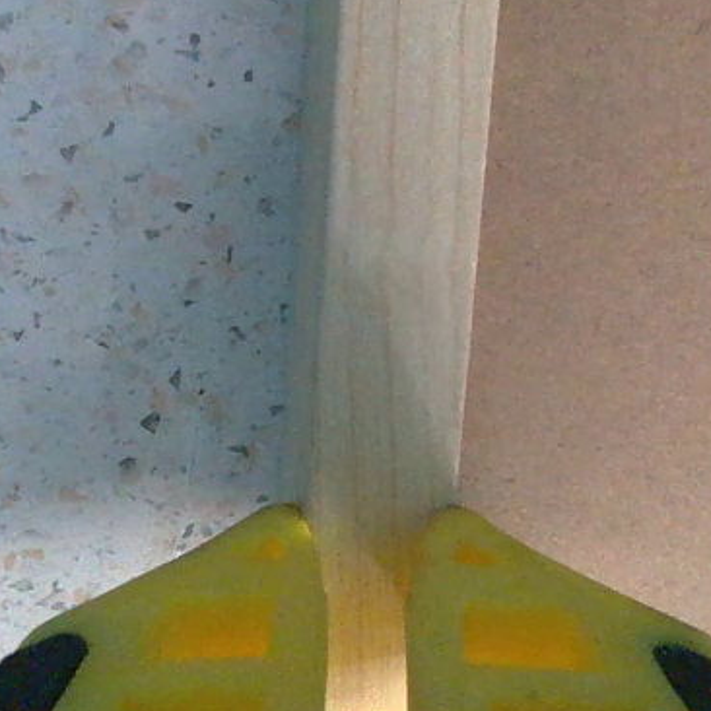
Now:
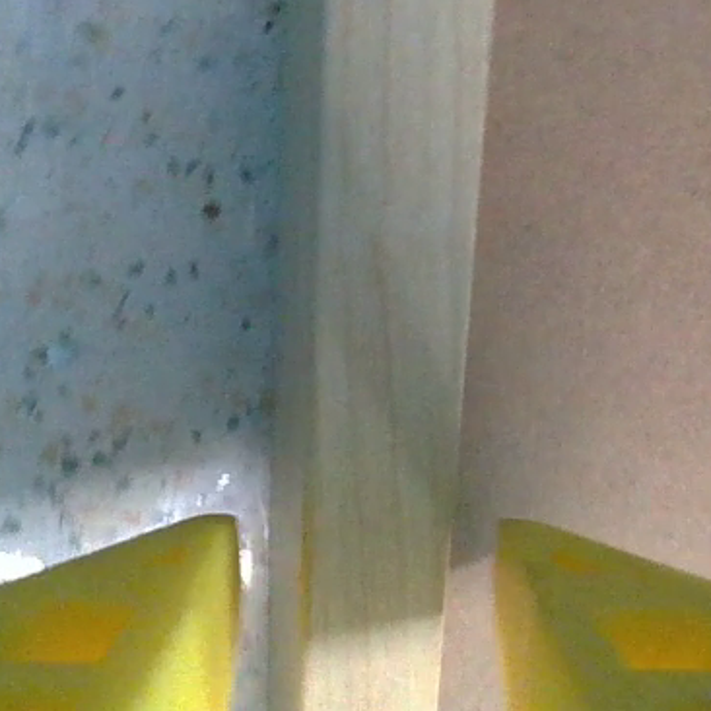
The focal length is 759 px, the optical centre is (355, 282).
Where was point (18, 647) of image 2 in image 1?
on the gripper
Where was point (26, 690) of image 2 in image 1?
on the gripper
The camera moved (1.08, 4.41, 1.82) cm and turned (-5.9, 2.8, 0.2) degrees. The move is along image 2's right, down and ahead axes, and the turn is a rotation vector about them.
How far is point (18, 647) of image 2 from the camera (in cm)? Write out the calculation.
Same point in image 1: it moves with the camera, so can't triangulate
Depth by eye ~ 6.6 cm
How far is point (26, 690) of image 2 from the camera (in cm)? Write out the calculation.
Same point in image 1: it moves with the camera, so can't triangulate
Depth by eye ~ 5.8 cm
